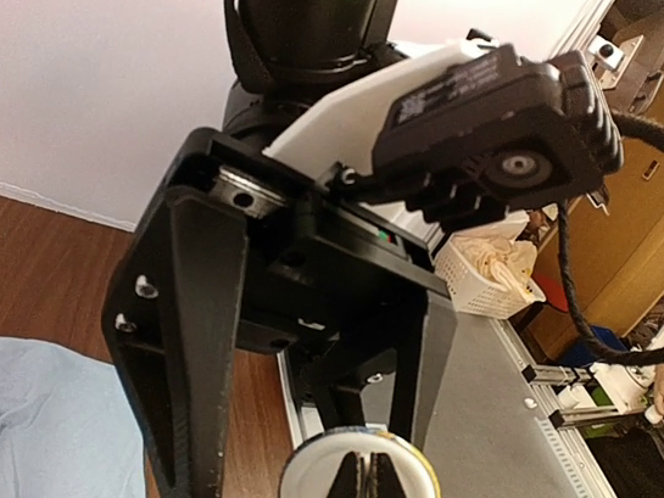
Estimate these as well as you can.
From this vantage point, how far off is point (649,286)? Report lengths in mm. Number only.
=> 2195
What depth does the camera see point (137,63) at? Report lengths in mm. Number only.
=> 466
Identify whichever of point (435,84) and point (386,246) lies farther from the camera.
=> point (386,246)
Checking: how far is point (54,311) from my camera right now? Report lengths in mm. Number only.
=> 378
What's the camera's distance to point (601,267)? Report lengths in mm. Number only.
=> 2221
